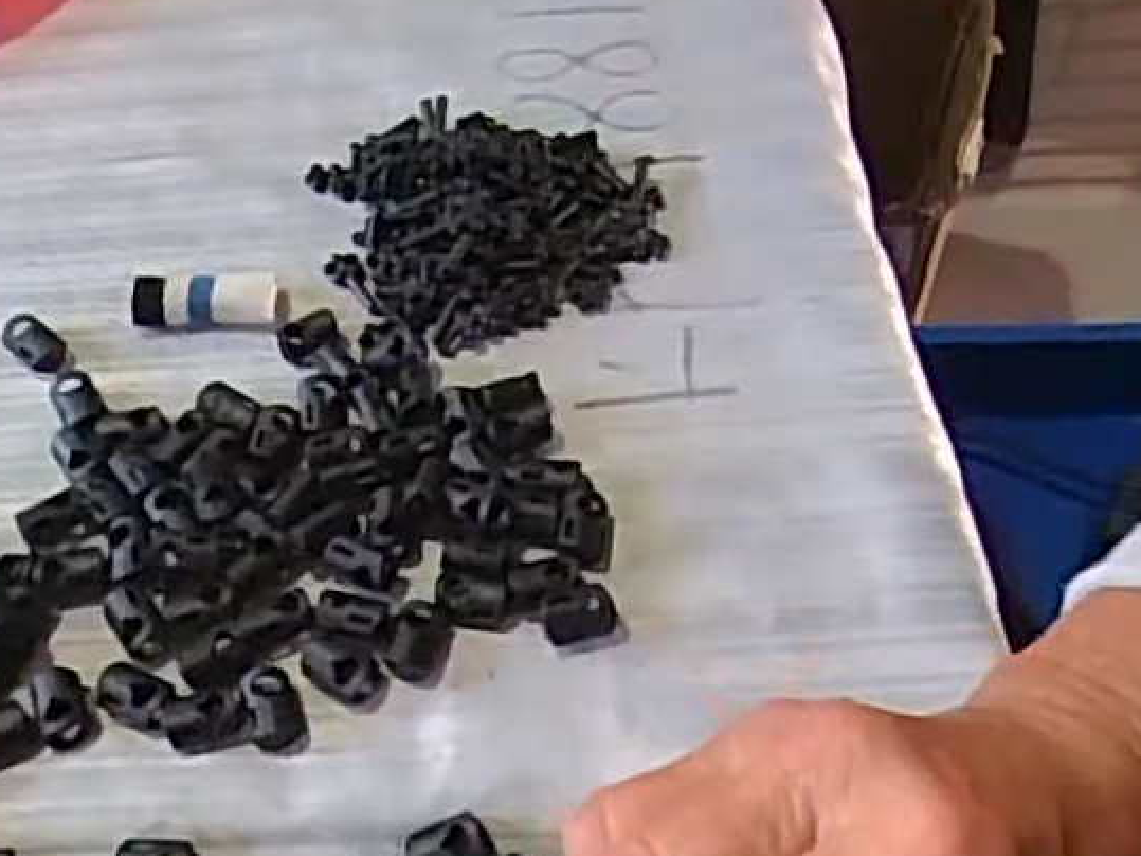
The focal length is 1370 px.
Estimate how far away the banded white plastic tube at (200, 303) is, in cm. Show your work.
Endpoints: (130, 303), (288, 303)
Physical size ≈ 5.3 cm
Size in the image = 288 − 130 = 158 px
Distance = focal length × physical size ÷ size in the image = 1370 × 5.3 ÷ 158 = 46.0 cm
